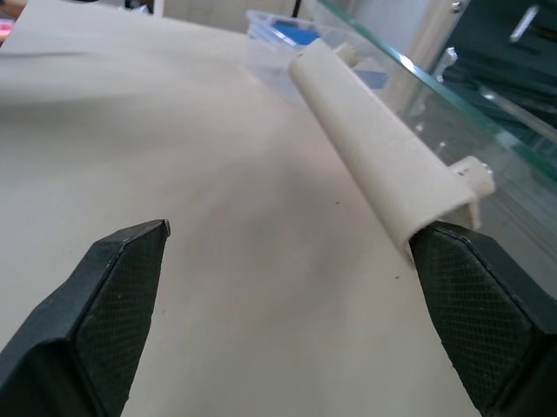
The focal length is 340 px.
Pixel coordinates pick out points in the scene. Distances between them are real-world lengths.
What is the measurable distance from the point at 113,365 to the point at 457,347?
71mm

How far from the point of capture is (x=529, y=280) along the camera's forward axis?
64mm

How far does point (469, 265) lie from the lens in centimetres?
7.0

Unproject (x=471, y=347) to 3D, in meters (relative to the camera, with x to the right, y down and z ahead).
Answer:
(0.040, 0.028, 0.069)

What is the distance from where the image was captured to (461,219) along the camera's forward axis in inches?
3.81

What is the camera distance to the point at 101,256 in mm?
70

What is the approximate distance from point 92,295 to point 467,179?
10.1 cm

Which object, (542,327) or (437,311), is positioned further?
(437,311)

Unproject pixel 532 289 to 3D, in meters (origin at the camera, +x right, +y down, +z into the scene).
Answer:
(0.047, 0.015, 0.062)

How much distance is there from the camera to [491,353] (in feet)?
0.210

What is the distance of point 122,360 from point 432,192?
0.288ft

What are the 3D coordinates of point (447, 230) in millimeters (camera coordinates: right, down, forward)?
(41, 5, 81)

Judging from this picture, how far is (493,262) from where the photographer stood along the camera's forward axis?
68 mm

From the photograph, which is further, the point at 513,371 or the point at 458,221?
the point at 458,221

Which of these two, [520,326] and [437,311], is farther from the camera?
[437,311]

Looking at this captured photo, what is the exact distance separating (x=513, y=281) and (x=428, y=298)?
0.082 ft

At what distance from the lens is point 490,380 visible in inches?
2.52

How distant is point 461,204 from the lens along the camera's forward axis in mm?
91

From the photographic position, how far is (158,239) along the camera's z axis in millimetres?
94

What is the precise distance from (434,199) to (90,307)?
0.087 meters

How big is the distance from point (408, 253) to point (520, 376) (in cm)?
4.4
